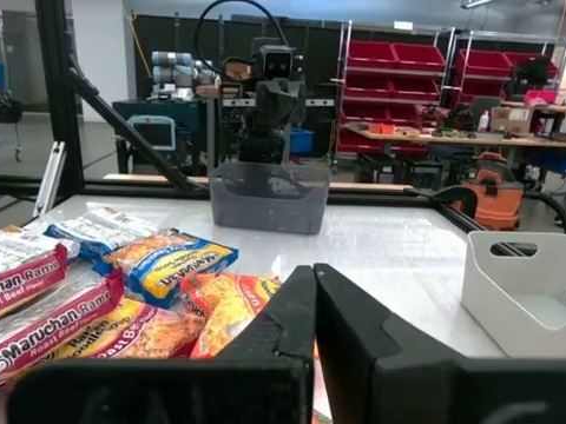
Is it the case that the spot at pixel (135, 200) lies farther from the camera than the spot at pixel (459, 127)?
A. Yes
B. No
B.
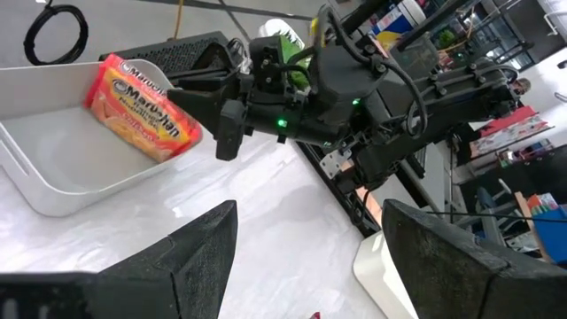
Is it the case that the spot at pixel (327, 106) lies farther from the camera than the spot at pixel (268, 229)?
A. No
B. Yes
A.
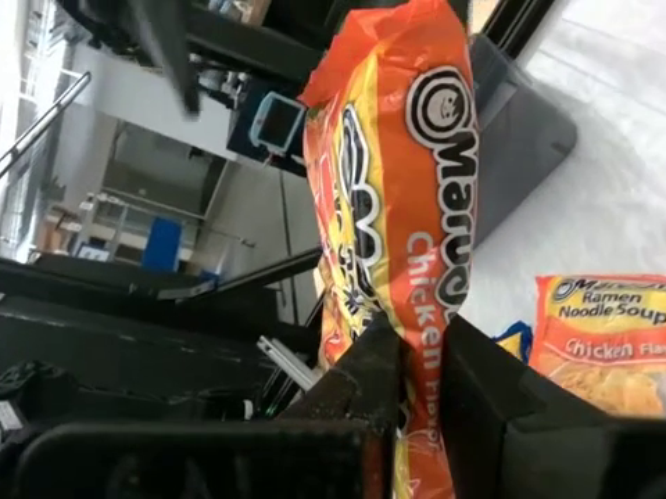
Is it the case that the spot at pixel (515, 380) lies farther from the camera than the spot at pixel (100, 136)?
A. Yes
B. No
B.
